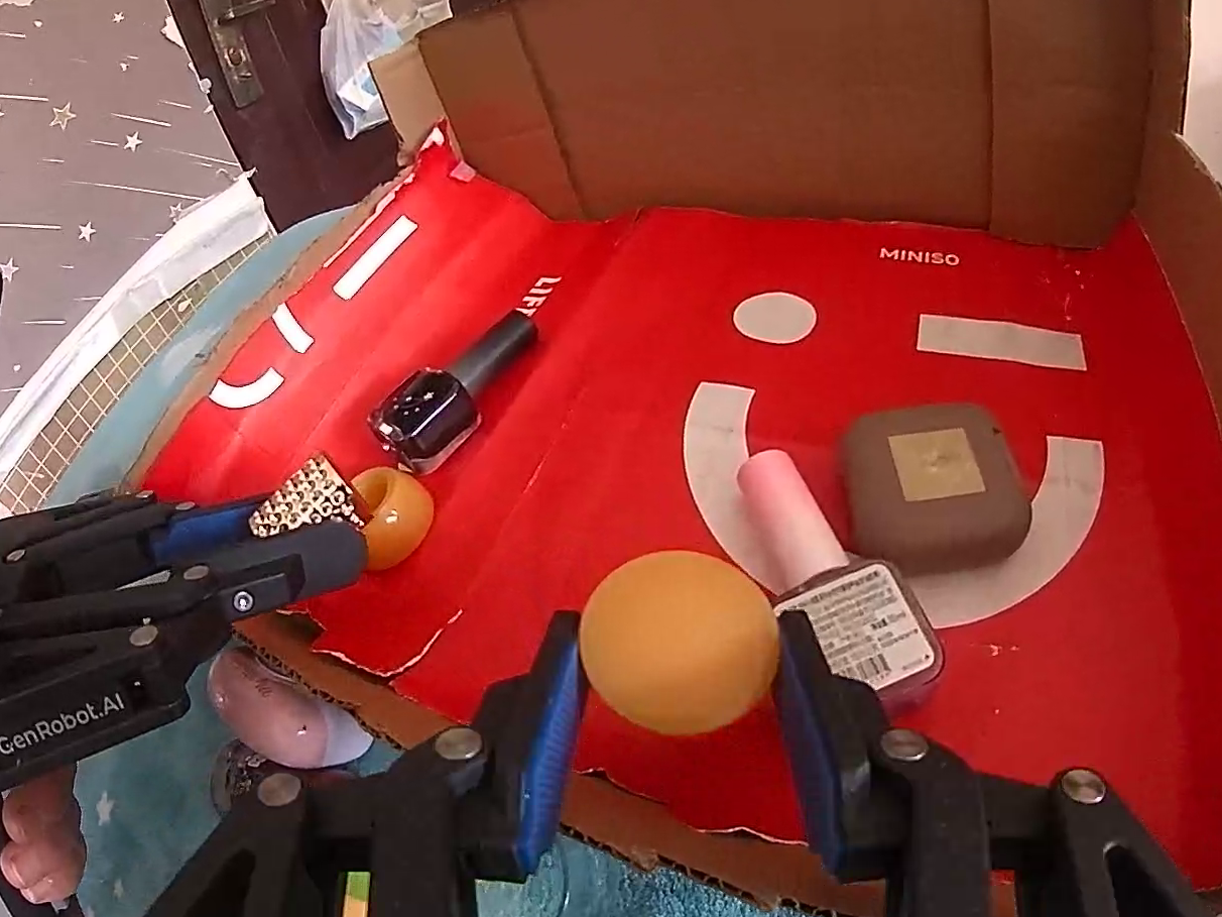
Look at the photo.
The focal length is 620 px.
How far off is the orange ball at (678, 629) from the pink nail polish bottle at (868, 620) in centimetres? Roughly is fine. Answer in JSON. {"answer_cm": 5}
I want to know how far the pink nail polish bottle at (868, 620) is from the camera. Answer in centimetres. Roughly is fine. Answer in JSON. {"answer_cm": 13}
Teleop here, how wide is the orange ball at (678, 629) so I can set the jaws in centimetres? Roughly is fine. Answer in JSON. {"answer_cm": 4}
